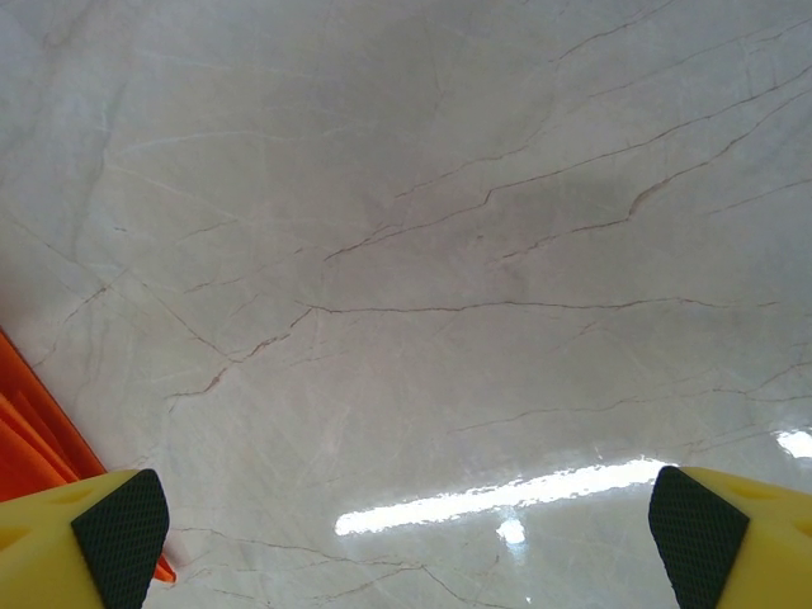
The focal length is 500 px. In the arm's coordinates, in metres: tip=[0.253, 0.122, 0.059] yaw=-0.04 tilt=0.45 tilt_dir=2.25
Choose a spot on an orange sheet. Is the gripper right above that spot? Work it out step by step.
Orange sheet: pixel (43, 451)
Spot straight below the gripper: (461, 407)
Gap right in the picture: about -0.153 m
Gap up in the picture: about -0.027 m
Picture right, in the arm's axes = (cos(yaw), sin(yaw)) = (cos(-0.04), sin(-0.04)) = (0.999, -0.040)
Picture up, in the arm's axes = (-sin(yaw), cos(yaw)) = (0.040, 0.999)
Move = gap right * picture right + gap up * picture up = -0.153 * (0.999, -0.040) + (-0.027) * (0.040, 0.999) = (-0.154, -0.021) m
Target = tip + move = (0.253, 0.122) + (-0.154, -0.021) = (0.099, 0.101) m
Length of the move = sqrt((-0.154)^2 + (-0.021)^2) = 0.155 m
Lined up (within 0.02 m)? 0.155 >= 0.02, so no
